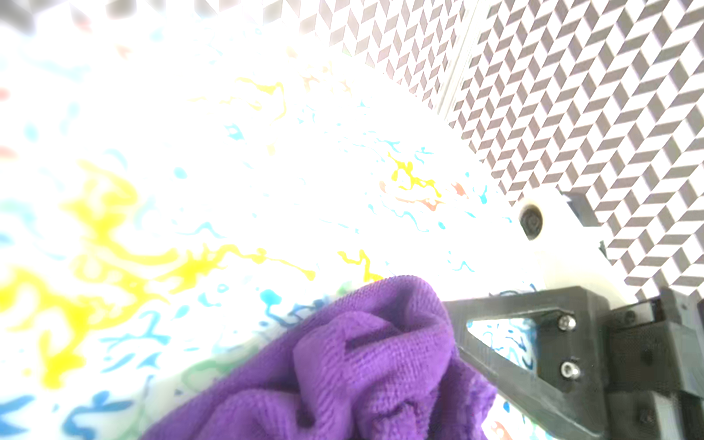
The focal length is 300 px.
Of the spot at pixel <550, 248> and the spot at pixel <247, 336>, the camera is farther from the spot at pixel <550, 248>.
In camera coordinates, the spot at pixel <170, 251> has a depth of 9.6 centimetres.
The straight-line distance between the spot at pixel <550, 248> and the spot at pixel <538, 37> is 52.2 centimetres.
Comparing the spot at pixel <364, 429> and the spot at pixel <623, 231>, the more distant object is the spot at pixel <623, 231>.
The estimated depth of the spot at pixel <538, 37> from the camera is 54.1 centimetres.
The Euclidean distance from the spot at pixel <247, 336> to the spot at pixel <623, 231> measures 64.1 centimetres.
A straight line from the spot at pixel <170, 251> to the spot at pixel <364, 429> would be 7.7 centimetres long.
